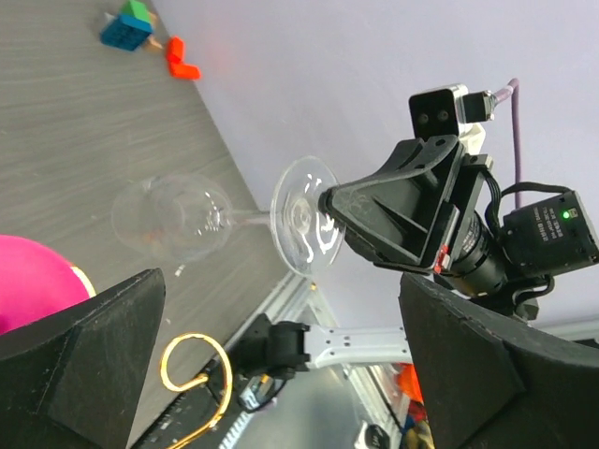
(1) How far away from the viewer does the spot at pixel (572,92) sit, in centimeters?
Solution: roughly 64.3 centimeters
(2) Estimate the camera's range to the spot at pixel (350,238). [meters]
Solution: roughly 0.276 meters
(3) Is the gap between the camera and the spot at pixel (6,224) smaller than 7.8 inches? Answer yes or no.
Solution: no
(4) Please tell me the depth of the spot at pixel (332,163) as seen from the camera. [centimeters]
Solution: roughly 84.2 centimeters
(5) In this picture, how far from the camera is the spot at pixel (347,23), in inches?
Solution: roughly 28.7 inches
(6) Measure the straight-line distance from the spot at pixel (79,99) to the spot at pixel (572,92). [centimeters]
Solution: roughly 77.2 centimeters
